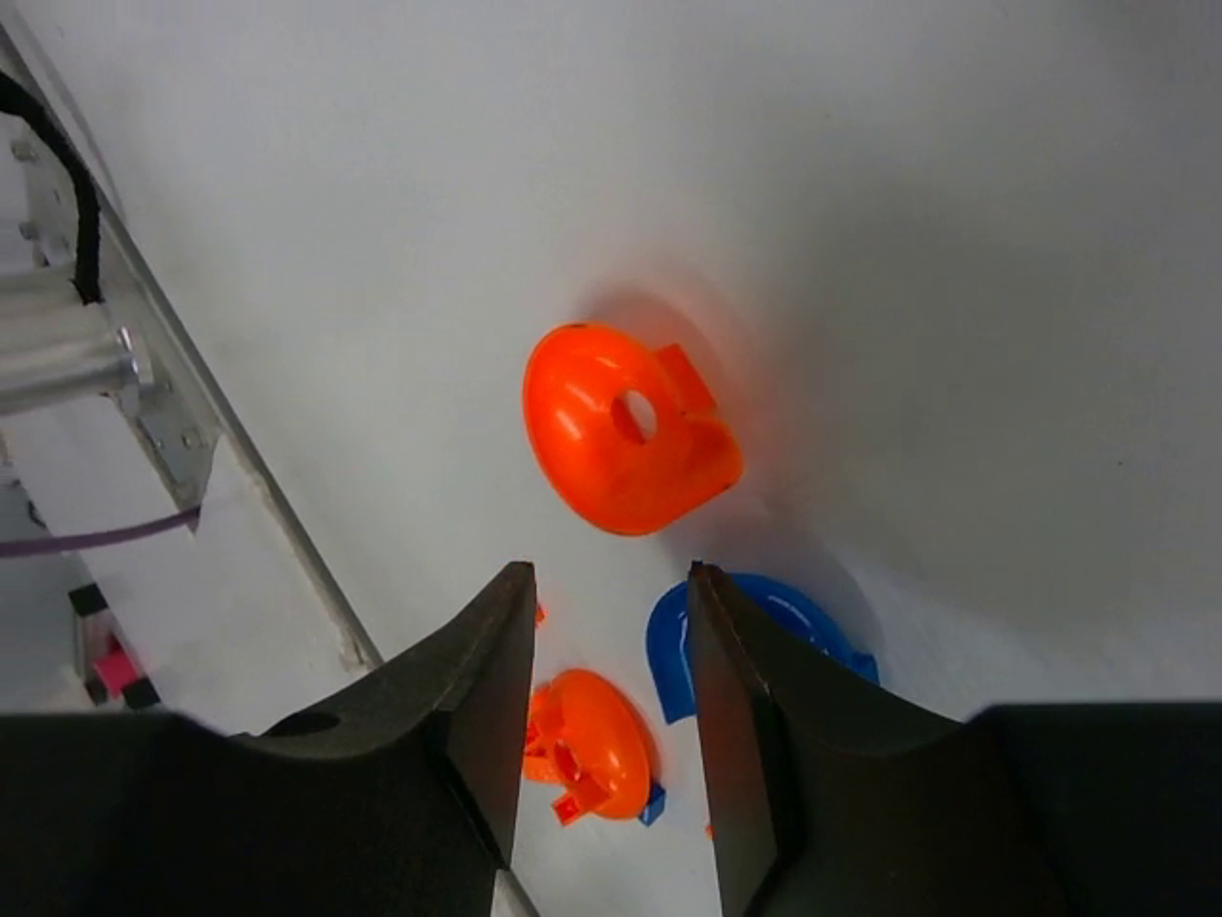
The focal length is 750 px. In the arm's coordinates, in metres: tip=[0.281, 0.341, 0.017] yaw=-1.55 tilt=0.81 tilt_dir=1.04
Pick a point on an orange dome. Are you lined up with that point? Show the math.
Orange dome: at (627, 451)
Where the gripper would land, going straight down: (707, 515)
Error right in the picture ≈ -0.015 m
Error up in the picture ≈ 0.015 m
Picture right, in the arm's axes = (cos(yaw), sin(yaw)) = (cos(-1.55), sin(-1.55)) = (0.021, -1.000)
Picture up, in the arm's axes = (-sin(yaw), cos(yaw)) = (1.000, 0.021)
Move = error right * picture right + error up * picture up = -0.015 * (0.021, -1.000) + 0.015 * (1.000, 0.021) = (0.015, 0.015) m
New position = tip + move = (0.281, 0.341) + (0.015, 0.015) = (0.296, 0.356) m
Length of the move = sqrt(0.015^2 + 0.015^2) = 0.021 m
Lined up (within 0.02 m)? 0.021 >= 0.02, so no
